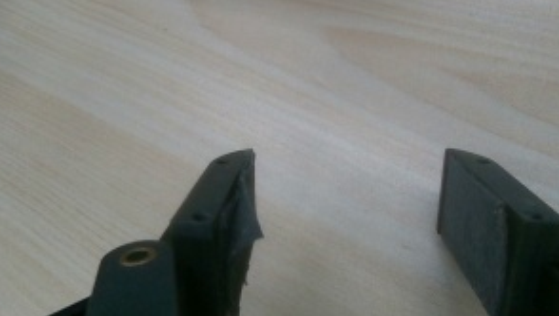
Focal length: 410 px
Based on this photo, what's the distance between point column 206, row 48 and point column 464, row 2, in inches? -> Close to 3.8 in.
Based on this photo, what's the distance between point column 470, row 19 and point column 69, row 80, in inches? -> Close to 6.4 in.
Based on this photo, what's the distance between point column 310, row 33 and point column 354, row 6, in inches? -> Close to 0.7 in.
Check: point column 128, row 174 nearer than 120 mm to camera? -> no
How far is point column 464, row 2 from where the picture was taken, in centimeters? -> Point column 464, row 2 sits about 13.5 cm away.
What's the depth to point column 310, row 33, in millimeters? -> Looks like 151 mm.
